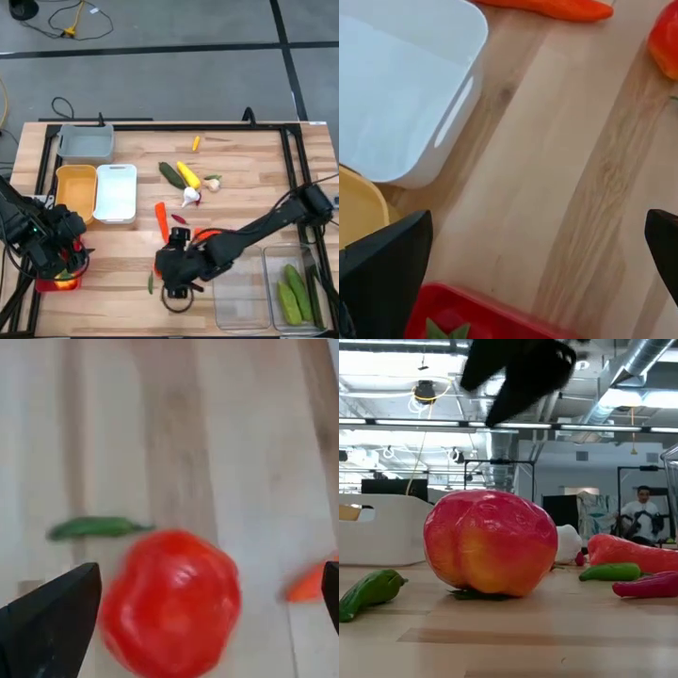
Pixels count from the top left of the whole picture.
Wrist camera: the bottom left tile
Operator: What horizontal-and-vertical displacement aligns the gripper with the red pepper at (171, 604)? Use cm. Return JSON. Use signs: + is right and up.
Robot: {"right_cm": -1.5, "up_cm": -4.0}
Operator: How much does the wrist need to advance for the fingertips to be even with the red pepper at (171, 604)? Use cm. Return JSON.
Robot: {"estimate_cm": 4.4}
